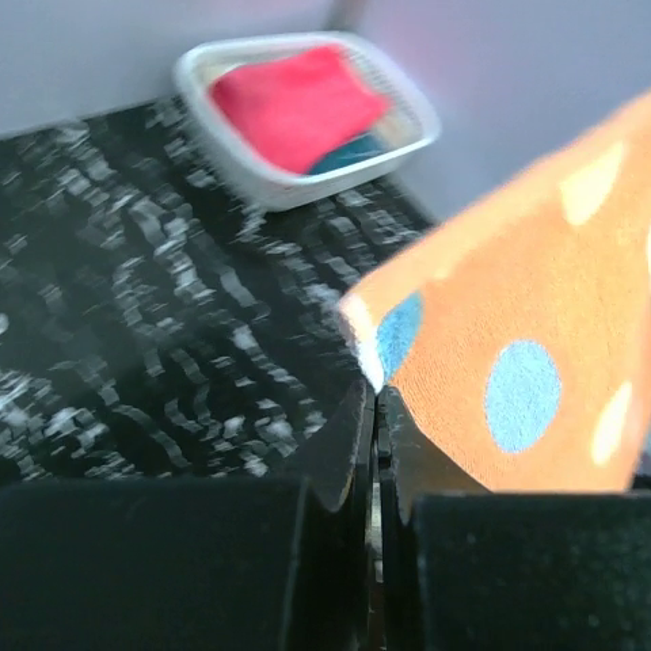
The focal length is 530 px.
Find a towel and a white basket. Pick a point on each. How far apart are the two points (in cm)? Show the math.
Towel: at (303, 105), depth ~ 75.0 cm
White basket: at (407, 128), depth ~ 83.5 cm
Offset across the image ~ 15.2 cm
Depth offset = 83.5 - 75.0 = 8.5 cm
Straight-line distance = sqrt(offset across the image**2 + depth offset**2) = sqrt(15.2**2 + 8.5**2) = 17.4 cm
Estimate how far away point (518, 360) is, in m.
0.20
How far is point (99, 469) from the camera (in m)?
0.47
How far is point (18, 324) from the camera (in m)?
0.50
